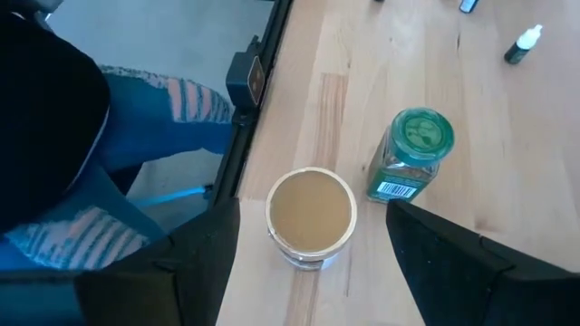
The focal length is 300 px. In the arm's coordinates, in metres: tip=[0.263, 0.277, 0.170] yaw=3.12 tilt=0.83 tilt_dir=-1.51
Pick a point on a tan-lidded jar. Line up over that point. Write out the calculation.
Tan-lidded jar: pixel (311, 203)
Going straight down, the gripper lands at: (317, 248)
Offset right in the picture ≈ -0.003 m
Offset up in the picture ≈ 0.029 m
Picture right, in the arm's axes = (cos(yaw), sin(yaw)) = (cos(3.12), sin(3.12)) = (-1.000, 0.022)
Picture up, in the arm's axes = (-sin(yaw), cos(yaw)) = (-0.022, -1.000)
Move = offset right · picture right + offset up · picture up = -0.003 · (-1.000, 0.022) + 0.029 · (-0.022, -1.000) = (0.002, -0.029) m
Target = tip + move = (0.263, 0.277) + (0.002, -0.029) = (0.265, 0.248) m
Distance to move = √(0.002² + (-0.029)²) = 0.029 m
Lined up already (within 0.02 m)? 0.029 ≥ 0.02, so no
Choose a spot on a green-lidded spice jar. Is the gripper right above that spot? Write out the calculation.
Green-lidded spice jar: pixel (415, 145)
Going straight down, the gripper lands at: (317, 248)
Offset right in the picture ≈ 0.071 m
Offset up in the picture ≈ 0.071 m
Picture right, in the arm's axes = (cos(yaw), sin(yaw)) = (cos(3.12), sin(3.12)) = (-1.000, 0.022)
Picture up, in the arm's axes = (-sin(yaw), cos(yaw)) = (-0.022, -1.000)
Move = offset right · picture right + offset up · picture up = 0.071 · (-1.000, 0.022) + 0.071 · (-0.022, -1.000) = (-0.073, -0.069) m
Target = tip + move = (0.263, 0.277) + (-0.073, -0.069) = (0.190, 0.208) m
Distance to move = √((-0.073)² + (-0.069)²) = 0.100 m
Lined up (within 0.02 m)? 0.100 ≥ 0.02, so no
